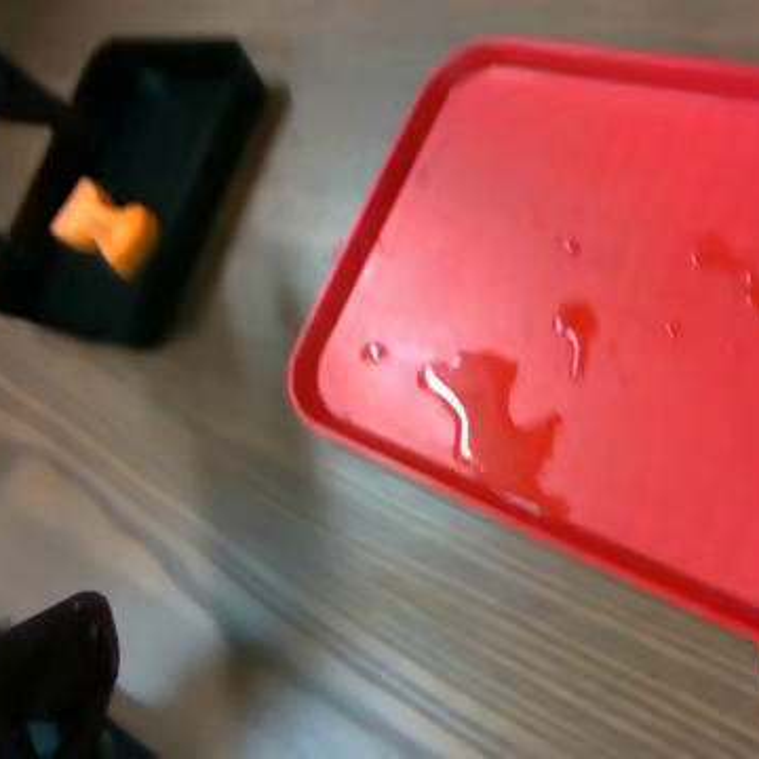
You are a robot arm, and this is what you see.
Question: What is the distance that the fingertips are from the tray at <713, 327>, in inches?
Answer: ~12.9 inches.

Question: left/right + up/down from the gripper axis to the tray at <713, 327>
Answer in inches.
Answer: Right by 5.8 inches, down by 2.4 inches.

